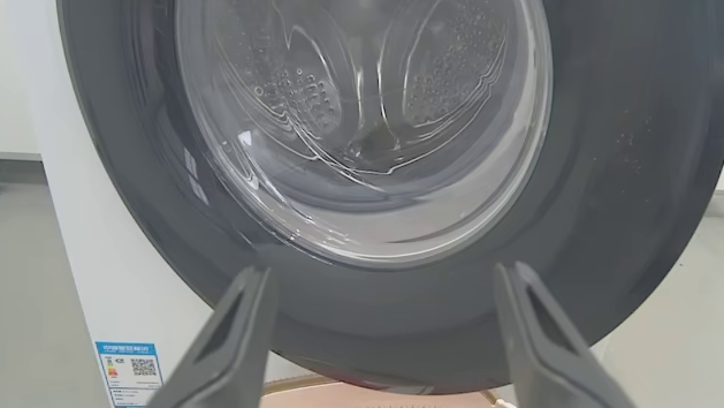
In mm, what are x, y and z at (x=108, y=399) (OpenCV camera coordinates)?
(-313, 243, 695)

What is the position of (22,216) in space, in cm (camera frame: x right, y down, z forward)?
(-63.4, 2.3, 106.1)

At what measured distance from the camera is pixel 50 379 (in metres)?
0.718

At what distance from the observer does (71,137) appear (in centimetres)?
50.0

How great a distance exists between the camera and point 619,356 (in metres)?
0.915

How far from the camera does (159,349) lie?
61.5 centimetres

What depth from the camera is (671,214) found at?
0.301m

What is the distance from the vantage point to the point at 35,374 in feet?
2.378

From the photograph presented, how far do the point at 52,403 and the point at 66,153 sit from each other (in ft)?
1.176

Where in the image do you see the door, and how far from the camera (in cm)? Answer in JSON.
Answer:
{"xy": [652, 65], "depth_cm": 29.5}

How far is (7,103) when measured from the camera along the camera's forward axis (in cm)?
109.6

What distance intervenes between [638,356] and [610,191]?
0.729 metres

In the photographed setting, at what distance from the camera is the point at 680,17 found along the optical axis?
0.910 ft
